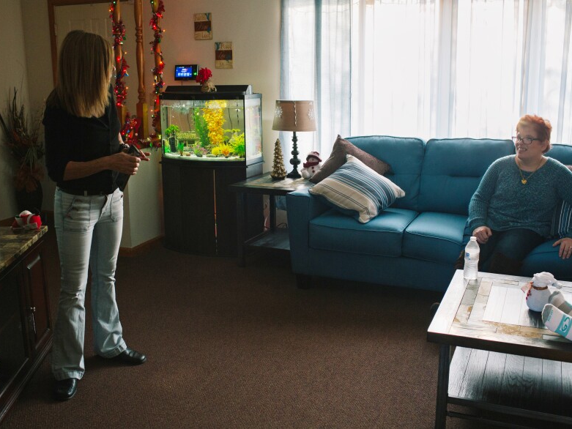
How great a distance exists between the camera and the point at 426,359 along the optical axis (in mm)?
2944

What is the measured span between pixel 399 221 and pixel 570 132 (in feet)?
4.52

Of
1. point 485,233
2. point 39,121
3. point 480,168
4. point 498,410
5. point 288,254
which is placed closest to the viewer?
point 498,410

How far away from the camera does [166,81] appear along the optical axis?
204 inches

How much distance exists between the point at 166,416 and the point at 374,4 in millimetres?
3252

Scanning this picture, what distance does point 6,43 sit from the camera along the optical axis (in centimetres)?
549

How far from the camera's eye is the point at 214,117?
455 centimetres

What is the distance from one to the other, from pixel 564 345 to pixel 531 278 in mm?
842

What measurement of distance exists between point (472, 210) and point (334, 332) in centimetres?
106

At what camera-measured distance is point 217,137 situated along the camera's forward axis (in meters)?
4.59

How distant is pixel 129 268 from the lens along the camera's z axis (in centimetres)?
442

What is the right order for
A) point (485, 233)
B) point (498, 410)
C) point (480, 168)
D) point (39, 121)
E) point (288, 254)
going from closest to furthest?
point (498, 410) → point (485, 233) → point (480, 168) → point (288, 254) → point (39, 121)

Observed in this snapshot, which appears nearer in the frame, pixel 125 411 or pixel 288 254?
pixel 125 411

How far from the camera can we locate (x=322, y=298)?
3.79m

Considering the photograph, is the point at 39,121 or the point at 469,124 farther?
the point at 39,121

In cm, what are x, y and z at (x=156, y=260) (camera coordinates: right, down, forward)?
(-99, 35, 461)

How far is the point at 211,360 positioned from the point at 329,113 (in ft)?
7.84

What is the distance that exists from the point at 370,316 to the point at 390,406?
0.99 metres

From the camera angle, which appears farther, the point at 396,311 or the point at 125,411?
the point at 396,311

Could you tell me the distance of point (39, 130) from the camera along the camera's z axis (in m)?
5.73

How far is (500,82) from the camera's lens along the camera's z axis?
416 cm

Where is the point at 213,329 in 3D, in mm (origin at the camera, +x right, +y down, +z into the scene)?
(-402, 635, 3332)

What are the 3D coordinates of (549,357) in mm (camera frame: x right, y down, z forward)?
(899, 488, 2044)
